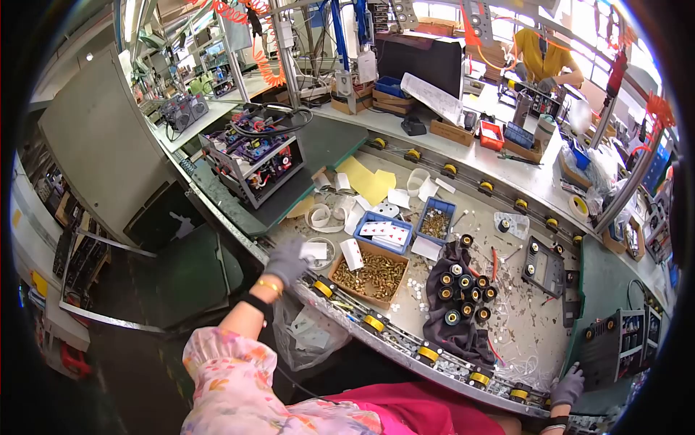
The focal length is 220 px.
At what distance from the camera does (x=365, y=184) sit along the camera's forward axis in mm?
766

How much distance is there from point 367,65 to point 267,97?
239.4 cm

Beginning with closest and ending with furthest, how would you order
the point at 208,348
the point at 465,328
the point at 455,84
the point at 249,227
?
1. the point at 208,348
2. the point at 465,328
3. the point at 249,227
4. the point at 455,84

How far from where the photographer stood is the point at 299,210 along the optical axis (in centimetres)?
71.1

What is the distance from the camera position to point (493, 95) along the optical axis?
1.116 metres

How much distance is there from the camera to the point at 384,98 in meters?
0.859

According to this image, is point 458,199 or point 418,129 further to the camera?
point 418,129

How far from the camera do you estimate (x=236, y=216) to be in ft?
2.002

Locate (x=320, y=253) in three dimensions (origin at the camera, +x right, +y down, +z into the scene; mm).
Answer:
(-80, 111, 603)

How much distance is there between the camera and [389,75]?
33.35 inches

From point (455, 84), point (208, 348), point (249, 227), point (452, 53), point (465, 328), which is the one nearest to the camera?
point (208, 348)

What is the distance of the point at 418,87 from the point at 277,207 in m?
0.727

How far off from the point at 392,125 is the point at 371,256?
21.13 inches

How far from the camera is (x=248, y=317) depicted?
0.305 metres

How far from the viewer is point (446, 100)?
0.806m

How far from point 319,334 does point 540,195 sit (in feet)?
2.814

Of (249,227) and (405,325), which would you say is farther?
(249,227)

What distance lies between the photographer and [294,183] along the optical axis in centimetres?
69.1

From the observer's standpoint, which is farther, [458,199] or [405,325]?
[458,199]

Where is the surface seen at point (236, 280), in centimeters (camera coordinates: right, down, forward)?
(-55.4, 33.4, 95.6)

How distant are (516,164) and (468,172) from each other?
9.19 inches

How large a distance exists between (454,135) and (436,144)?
86 millimetres

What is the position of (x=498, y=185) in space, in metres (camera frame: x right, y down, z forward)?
(0.510, -0.092, 0.634)
